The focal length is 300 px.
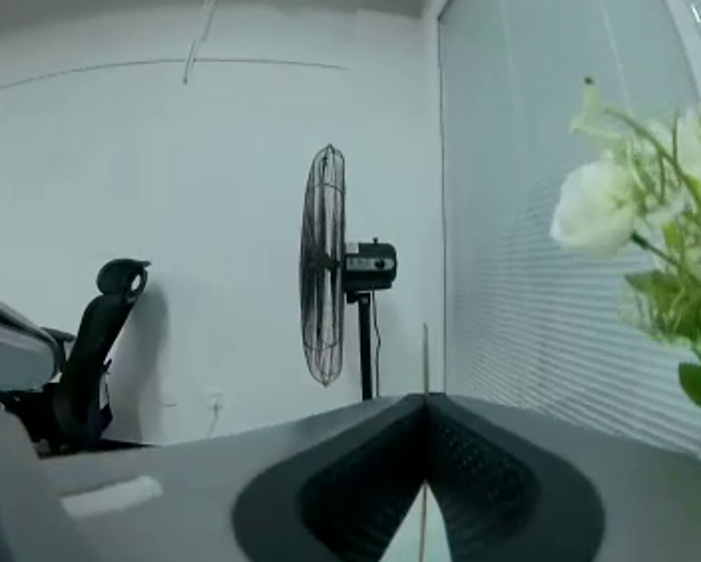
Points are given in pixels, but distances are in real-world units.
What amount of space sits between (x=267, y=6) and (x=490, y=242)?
1.916 m

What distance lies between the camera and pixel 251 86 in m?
1.457

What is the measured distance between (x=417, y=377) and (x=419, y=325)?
258mm

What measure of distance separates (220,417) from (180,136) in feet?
4.723

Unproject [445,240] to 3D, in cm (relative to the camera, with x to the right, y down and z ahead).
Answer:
(42.0, -18.1, 129.4)

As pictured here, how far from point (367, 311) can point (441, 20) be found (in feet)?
5.078

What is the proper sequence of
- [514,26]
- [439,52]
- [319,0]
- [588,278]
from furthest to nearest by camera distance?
1. [319,0]
2. [439,52]
3. [514,26]
4. [588,278]

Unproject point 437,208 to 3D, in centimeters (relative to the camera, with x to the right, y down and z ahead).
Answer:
(38.9, -33.3, 130.9)

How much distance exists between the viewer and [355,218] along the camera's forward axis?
1.489 metres

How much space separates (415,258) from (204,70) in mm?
1564

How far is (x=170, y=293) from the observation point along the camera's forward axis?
148.2 centimetres

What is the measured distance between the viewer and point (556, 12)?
0.477 metres

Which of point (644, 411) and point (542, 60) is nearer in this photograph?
point (644, 411)

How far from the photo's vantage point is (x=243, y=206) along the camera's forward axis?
1.477m

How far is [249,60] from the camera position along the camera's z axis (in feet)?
4.759

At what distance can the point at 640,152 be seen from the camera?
61mm

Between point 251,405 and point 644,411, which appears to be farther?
point 251,405

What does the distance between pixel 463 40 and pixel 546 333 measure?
1246 mm

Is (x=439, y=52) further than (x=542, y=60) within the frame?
Yes

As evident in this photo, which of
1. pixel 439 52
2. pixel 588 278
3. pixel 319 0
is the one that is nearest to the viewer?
pixel 588 278

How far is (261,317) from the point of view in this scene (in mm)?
1500

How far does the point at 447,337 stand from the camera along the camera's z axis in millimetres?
1313

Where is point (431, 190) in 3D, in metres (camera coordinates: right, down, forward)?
(0.376, -0.434, 1.359)
